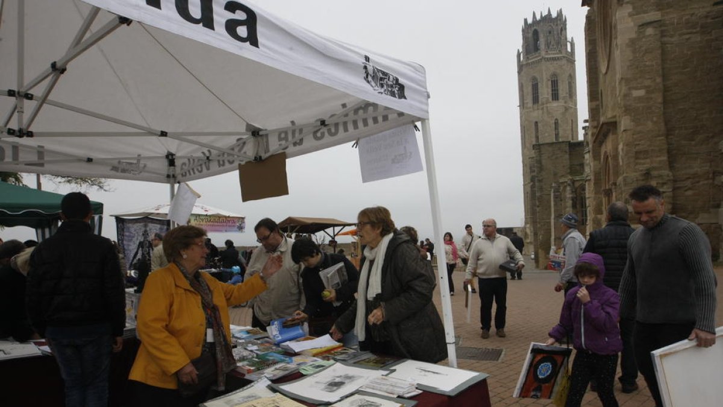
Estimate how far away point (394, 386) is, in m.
2.490
